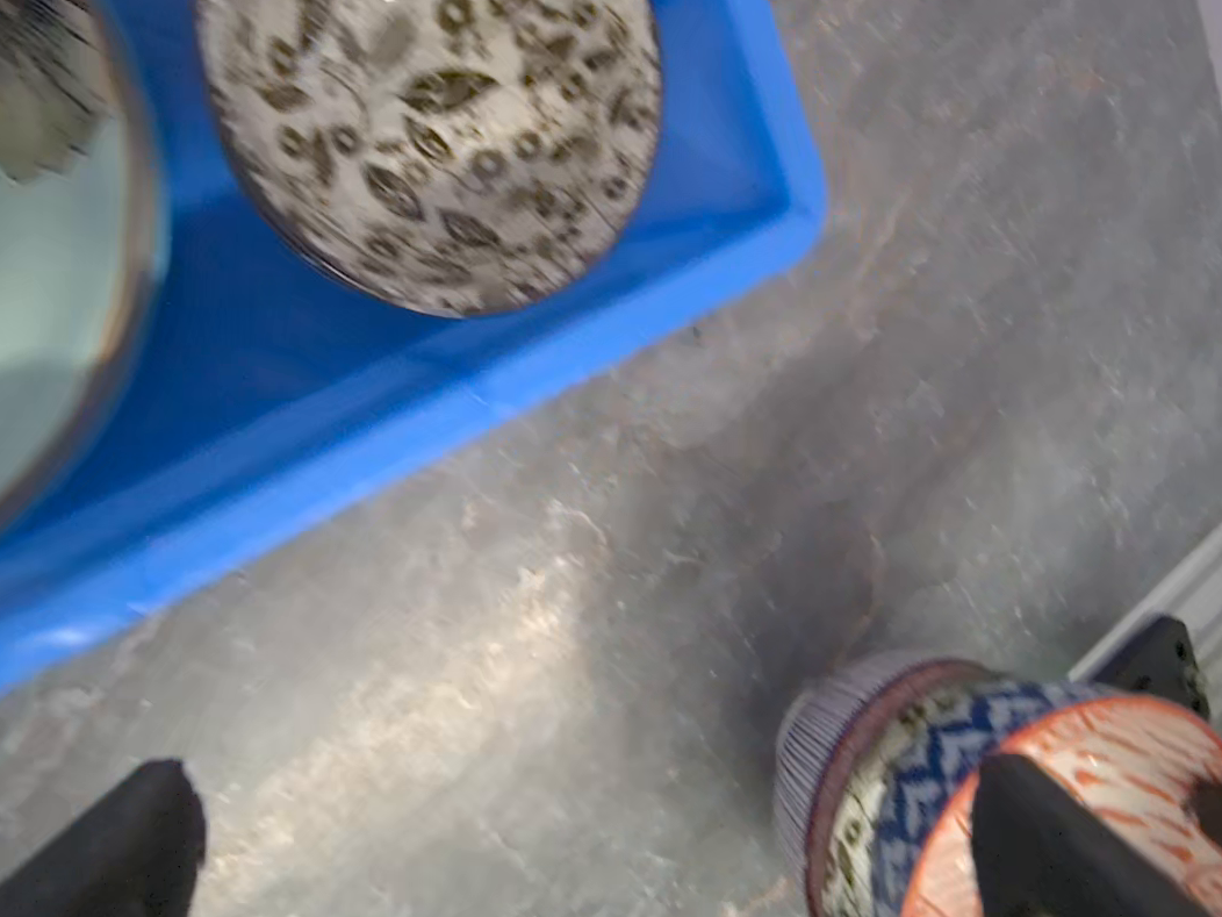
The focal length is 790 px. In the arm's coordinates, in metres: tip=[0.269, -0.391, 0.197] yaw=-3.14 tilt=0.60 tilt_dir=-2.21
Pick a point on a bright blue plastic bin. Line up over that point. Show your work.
Bright blue plastic bin: at (224, 434)
Going straight down, the gripper lands at: (350, 529)
Error right in the picture ≈ -0.038 m
Error up in the picture ≈ 0.031 m
Picture right, in the arm's axes = (cos(yaw), sin(yaw)) = (cos(-3.14), sin(-3.14)) = (-1.000, -0.002)
Picture up, in the arm's axes = (-sin(yaw), cos(yaw)) = (0.002, -1.000)
Move = error right × picture right + error up × picture up = -0.038 × (-1.000, -0.002) + 0.031 × (0.002, -1.000) = (0.038, -0.031) m
Goal = tip + move = (0.269, -0.391) + (0.038, -0.031) = (0.307, -0.422) m
Length of the move = √(0.038² + (-0.031)²) = 0.049 m
Lined up before moving (within 0.02 m)? 0.049 ≥ 0.02, so no
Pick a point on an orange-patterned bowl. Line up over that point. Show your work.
Orange-patterned bowl: at (1130, 753)
Going straight down, the gripper lands at: (350, 529)
Error right in the picture ≈ 0.214 m
Error up in the picture ≈ -0.059 m
Picture right, in the arm's axes = (cos(yaw), sin(yaw)) = (cos(-3.14), sin(-3.14)) = (-1.000, -0.002)
Picture up, in the arm's axes = (-sin(yaw), cos(yaw)) = (0.002, -1.000)
Move = error right × picture right + error up × picture up = 0.214 × (-1.000, -0.002) + (-0.059) × (0.002, -1.000) = (-0.214, 0.059) m
Goal = tip + move = (0.269, -0.391) + (-0.214, 0.059) = (0.055, -0.332) m
Length of the move = √((-0.214)² + 0.059²) = 0.222 m
Lined up before moving (within 0.02 m)? 0.222 ≥ 0.02, so no
